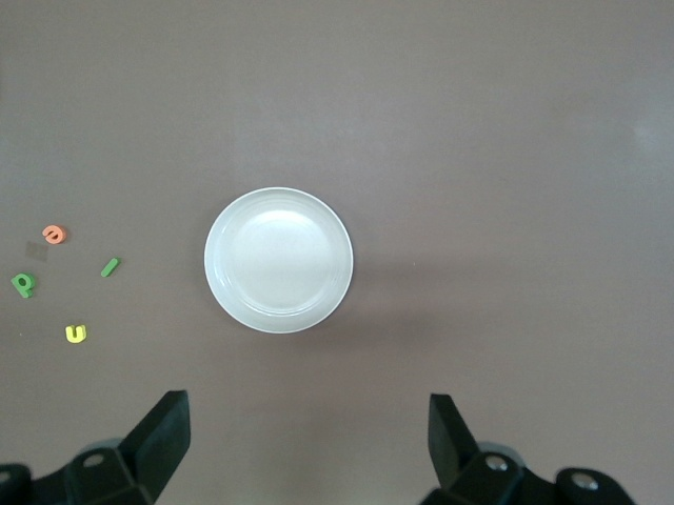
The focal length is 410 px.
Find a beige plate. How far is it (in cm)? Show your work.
Pixel: (278, 261)
Edge pixels: (204, 260), (353, 260)
Size in pixels = 353 − 204 = 149 px
Actual size ≈ 19.9 cm
Distance = focal length × actual size ÷ size in pixels = 410 × 19.9 ÷ 149 = 54.8 cm
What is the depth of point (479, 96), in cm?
53.9
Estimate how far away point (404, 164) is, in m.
0.552
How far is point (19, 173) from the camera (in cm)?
54.9
